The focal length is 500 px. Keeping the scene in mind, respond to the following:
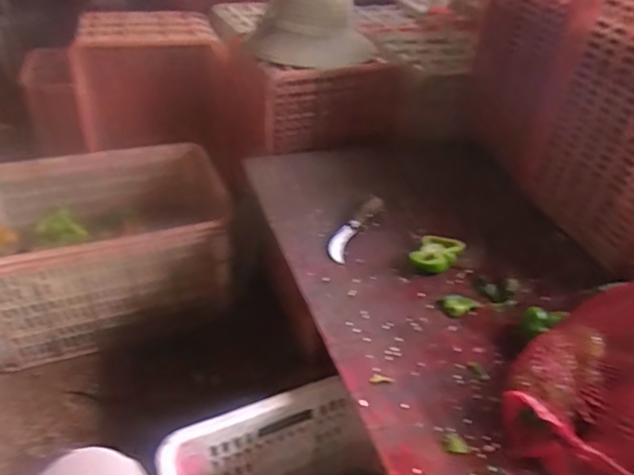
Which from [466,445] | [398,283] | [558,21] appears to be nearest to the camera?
[466,445]

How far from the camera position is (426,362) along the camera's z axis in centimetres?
67.1

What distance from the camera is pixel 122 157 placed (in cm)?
150.3

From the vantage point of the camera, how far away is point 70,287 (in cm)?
102.2

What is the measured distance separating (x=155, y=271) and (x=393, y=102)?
2.630 ft

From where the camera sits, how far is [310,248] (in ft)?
2.761

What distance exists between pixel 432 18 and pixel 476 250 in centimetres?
143.7

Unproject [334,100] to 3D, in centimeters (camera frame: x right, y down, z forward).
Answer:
(4.9, -37.3, 136.6)

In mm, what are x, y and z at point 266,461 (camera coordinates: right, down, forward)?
(-75, 331, 744)

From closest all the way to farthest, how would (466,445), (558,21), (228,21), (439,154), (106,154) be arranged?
(466,445)
(558,21)
(439,154)
(106,154)
(228,21)

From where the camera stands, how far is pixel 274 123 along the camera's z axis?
1.338 metres

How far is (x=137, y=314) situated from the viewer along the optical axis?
112.1 cm

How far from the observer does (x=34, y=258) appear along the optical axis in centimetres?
96.7

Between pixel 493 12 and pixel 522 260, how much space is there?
2.334 feet

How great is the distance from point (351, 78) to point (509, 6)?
42.0cm

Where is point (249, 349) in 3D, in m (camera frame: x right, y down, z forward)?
(-0.153, 0.256, 1.143)

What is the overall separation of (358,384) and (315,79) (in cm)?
91.3

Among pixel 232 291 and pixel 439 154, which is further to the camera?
pixel 439 154

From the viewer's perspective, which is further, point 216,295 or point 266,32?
point 266,32

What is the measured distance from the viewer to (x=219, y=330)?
114.5 cm

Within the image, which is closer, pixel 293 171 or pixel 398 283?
pixel 398 283

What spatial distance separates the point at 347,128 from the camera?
1.413 m

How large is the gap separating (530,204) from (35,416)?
1.103 meters
